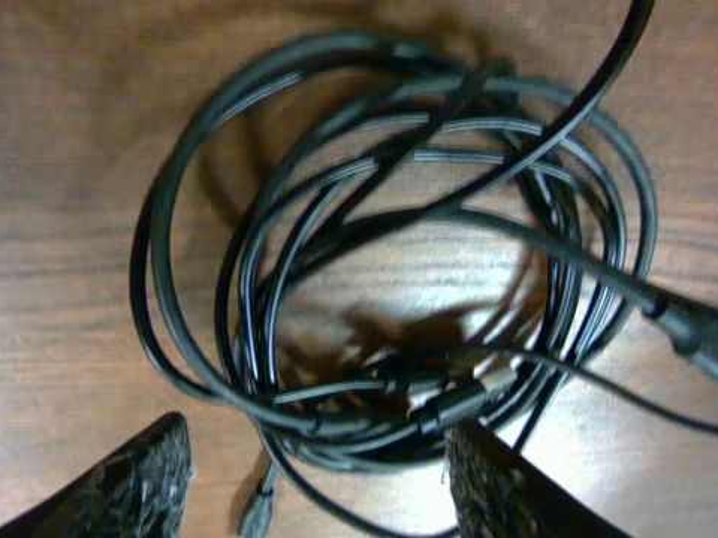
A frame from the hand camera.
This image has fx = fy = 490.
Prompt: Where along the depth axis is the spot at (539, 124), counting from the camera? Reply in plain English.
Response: The spot at (539, 124) sits about 12.4 centimetres away.

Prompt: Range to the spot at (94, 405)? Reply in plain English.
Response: 13.6 centimetres.

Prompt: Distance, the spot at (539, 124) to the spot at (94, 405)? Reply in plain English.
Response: Close to 14.4 centimetres.

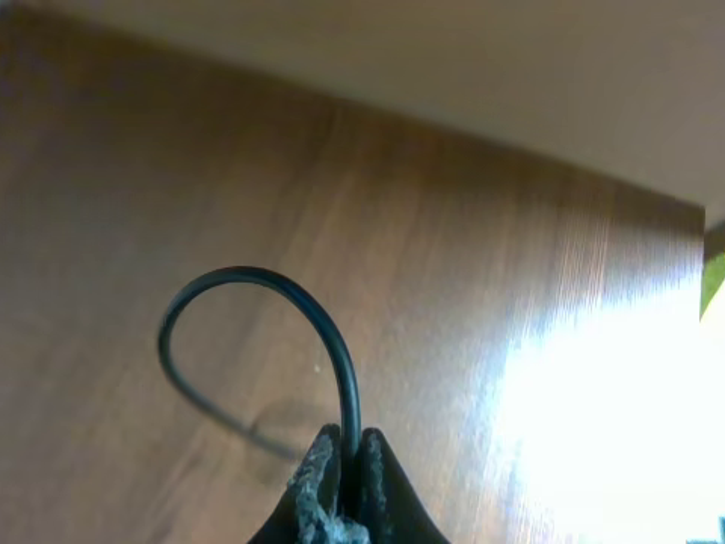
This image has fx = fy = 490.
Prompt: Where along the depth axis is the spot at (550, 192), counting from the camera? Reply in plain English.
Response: The spot at (550, 192) sits about 49.3 centimetres away.

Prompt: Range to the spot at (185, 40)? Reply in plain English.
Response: 52.8 centimetres.

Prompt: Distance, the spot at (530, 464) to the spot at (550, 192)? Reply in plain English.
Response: Close to 26.0 centimetres.

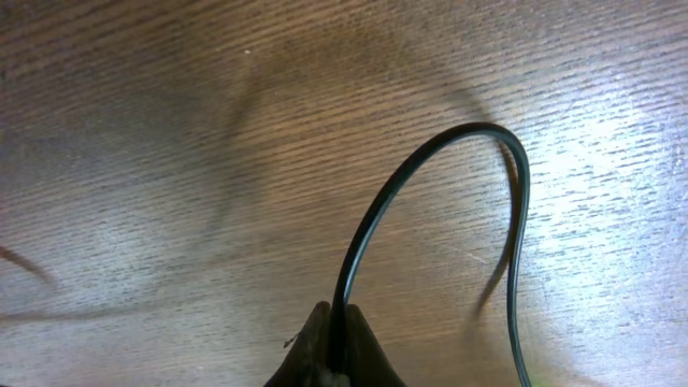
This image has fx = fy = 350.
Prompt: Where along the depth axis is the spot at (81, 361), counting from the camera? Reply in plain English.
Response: The spot at (81, 361) sits about 18.4 centimetres away.

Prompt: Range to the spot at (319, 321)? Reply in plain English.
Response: 7.8 centimetres.

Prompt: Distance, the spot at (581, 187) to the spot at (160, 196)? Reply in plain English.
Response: Close to 15.2 centimetres.

